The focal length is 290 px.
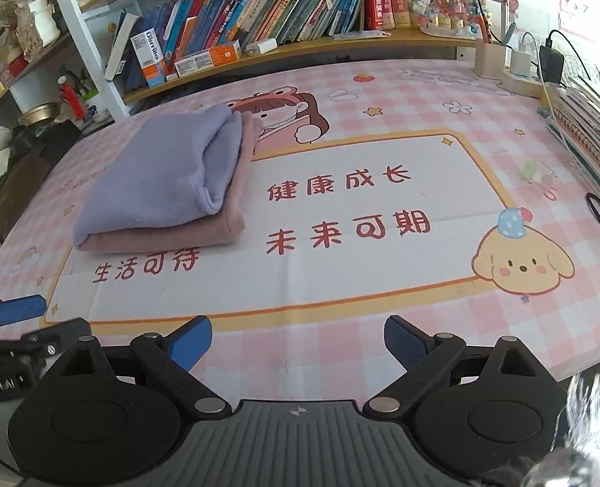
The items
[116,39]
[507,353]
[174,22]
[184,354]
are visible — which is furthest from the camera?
[174,22]

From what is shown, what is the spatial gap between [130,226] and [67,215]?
25.2 cm

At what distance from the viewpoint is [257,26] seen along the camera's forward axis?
0.535 metres

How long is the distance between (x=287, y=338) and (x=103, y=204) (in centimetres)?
22.4

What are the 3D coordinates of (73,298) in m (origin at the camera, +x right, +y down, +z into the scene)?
(-0.247, 0.059, 0.249)

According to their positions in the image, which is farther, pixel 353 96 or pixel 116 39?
pixel 116 39

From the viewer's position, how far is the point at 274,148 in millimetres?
339

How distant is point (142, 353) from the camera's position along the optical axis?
7.4 cm

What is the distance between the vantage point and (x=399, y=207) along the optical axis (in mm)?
245

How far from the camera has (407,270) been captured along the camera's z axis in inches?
8.06

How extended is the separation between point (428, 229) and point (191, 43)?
66.7cm

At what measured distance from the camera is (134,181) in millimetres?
264

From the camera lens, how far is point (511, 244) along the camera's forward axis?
0.649ft

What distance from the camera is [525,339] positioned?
0.150 m

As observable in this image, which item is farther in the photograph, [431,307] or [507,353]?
[431,307]

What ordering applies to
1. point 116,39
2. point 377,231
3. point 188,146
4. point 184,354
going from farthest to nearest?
point 116,39
point 188,146
point 377,231
point 184,354

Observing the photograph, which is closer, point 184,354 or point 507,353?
point 507,353

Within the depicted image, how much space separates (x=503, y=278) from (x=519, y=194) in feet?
0.351

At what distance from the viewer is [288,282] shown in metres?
0.218

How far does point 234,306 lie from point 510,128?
39.7cm

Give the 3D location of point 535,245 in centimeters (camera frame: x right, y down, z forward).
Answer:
(19.8, 0.1, 19.1)

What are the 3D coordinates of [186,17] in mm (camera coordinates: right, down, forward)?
(-256, -522, 494)

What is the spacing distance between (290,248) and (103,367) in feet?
0.603
